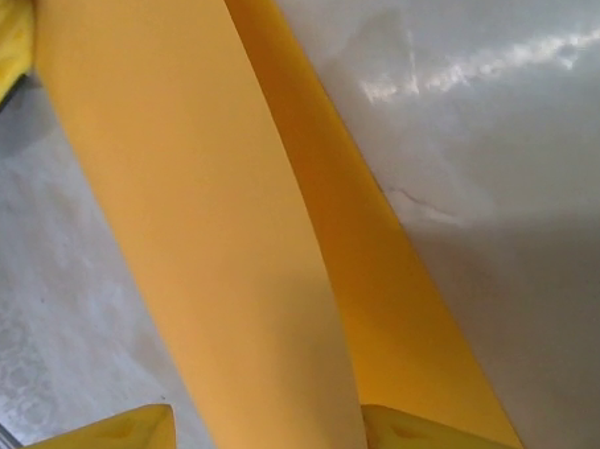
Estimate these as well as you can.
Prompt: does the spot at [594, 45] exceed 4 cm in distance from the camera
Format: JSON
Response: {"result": true}

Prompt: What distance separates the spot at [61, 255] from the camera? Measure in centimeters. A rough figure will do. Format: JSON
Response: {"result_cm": 21}

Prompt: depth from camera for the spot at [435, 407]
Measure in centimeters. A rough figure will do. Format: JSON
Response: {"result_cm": 10}

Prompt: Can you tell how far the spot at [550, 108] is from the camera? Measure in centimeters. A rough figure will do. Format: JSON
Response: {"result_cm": 7}

